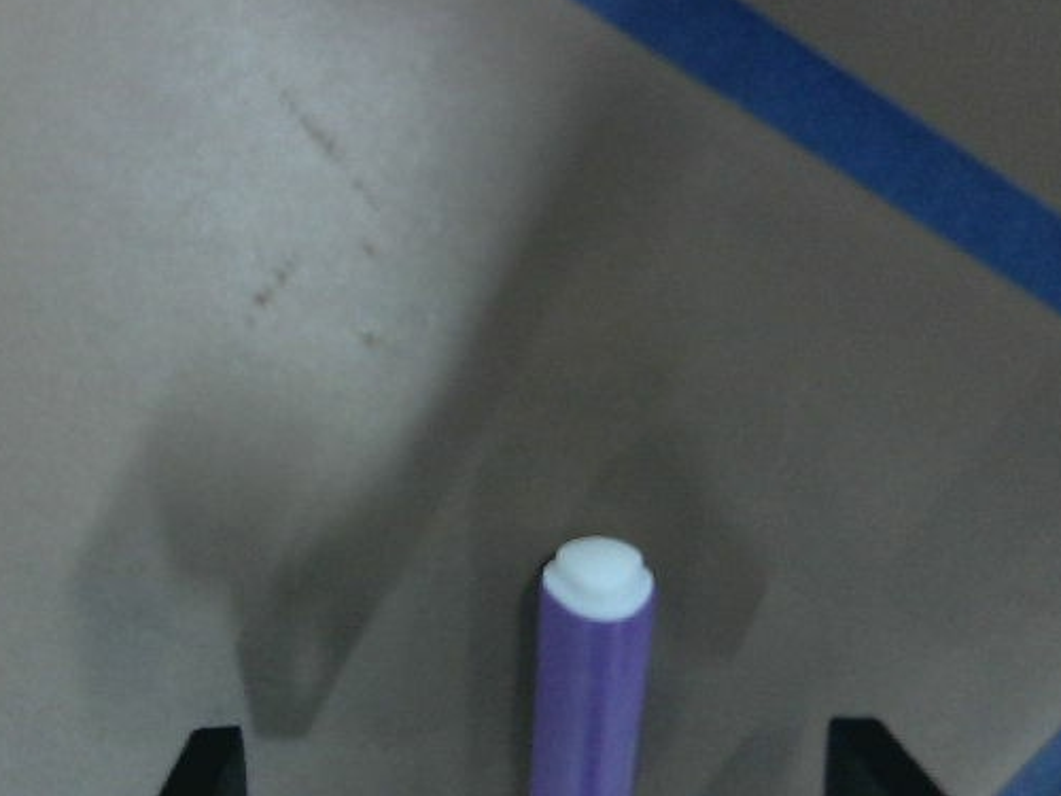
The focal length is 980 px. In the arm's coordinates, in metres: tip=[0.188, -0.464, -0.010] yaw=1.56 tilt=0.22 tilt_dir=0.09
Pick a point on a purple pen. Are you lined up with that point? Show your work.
Purple pen: pixel (597, 614)
Going straight down, the gripper lands at: (530, 747)
Offset right in the picture ≈ 0.008 m
Offset up in the picture ≈ 0.034 m
Picture right, in the arm's axes = (cos(yaw), sin(yaw)) = (cos(1.56), sin(1.56)) = (0.011, 1.000)
Picture up, in the arm's axes = (-sin(yaw), cos(yaw)) = (-1.000, 0.011)
Move = offset right × picture right + offset up × picture up = 0.008 × (0.011, 1.000) + 0.034 × (-1.000, 0.011) = (-0.034, 0.008) m
Target = tip + move = (0.188, -0.464) + (-0.034, 0.008) = (0.154, -0.456) m
Distance to move = √((-0.034)² + 0.008²) = 0.035 m
Lined up (within 0.02 m)? 0.035 ≥ 0.02, so no
